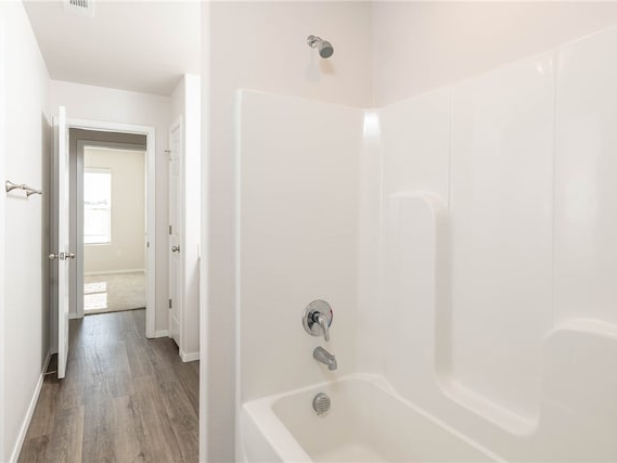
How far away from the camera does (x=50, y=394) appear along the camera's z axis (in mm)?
2728

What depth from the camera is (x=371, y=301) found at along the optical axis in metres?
1.70

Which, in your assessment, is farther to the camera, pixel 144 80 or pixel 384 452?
pixel 144 80

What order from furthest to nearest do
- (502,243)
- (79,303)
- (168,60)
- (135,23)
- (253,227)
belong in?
1. (79,303)
2. (168,60)
3. (135,23)
4. (253,227)
5. (502,243)

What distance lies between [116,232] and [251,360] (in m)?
7.11

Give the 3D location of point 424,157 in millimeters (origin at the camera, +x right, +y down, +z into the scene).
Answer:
(441, -280, 1467)

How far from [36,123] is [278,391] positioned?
243 cm

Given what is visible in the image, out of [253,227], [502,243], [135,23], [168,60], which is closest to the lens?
[502,243]

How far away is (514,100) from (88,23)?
255 cm

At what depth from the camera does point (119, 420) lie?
2.39 meters

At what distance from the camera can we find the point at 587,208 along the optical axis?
39.5 inches

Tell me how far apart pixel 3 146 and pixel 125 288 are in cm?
507

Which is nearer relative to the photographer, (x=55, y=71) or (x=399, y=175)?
(x=399, y=175)

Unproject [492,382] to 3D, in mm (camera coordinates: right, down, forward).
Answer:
(596, 486, 1242)

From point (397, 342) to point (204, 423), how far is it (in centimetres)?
81

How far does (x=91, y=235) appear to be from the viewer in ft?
24.8

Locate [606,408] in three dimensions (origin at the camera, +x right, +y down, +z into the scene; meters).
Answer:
(0.73, 0.43, 0.94)

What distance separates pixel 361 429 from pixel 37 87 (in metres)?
2.97

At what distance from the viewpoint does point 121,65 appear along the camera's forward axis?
3115 mm

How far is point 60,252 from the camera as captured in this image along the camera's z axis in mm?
2827

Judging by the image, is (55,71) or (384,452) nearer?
(384,452)

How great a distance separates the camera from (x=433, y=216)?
1385 mm

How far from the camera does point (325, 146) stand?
1.62 meters
